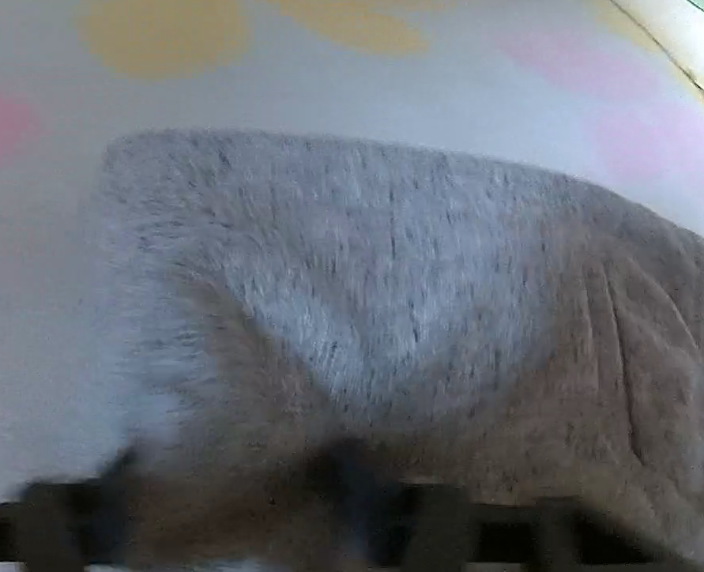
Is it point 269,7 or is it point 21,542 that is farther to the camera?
point 269,7

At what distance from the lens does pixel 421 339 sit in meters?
0.171

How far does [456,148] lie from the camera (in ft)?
1.045

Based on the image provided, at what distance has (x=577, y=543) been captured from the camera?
3.31 inches

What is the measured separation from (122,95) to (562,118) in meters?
0.298

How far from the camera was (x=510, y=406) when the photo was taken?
17.4 cm

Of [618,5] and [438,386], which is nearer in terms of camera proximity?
[438,386]

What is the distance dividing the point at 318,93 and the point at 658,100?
408 mm

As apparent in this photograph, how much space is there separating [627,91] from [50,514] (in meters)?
0.564

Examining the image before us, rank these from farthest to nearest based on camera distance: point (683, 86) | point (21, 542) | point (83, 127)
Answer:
point (683, 86) → point (83, 127) → point (21, 542)

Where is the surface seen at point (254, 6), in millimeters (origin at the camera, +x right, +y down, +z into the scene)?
(-55, -176, 341)

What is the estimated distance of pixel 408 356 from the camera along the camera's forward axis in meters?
0.168

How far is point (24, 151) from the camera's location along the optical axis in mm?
200

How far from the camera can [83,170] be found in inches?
7.94

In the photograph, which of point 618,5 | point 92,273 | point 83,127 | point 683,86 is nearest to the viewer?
point 92,273

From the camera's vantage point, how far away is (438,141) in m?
0.316

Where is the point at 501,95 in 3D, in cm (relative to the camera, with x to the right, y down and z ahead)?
(10.4, -12.7, 37.9)

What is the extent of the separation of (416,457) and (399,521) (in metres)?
0.061

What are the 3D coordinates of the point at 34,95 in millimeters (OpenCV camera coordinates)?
(-140, -89, 231)

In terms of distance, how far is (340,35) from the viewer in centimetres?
35.1

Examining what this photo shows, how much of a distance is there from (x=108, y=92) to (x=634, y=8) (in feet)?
2.375

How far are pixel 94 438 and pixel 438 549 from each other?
0.101 metres

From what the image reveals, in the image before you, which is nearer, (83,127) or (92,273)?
(92,273)
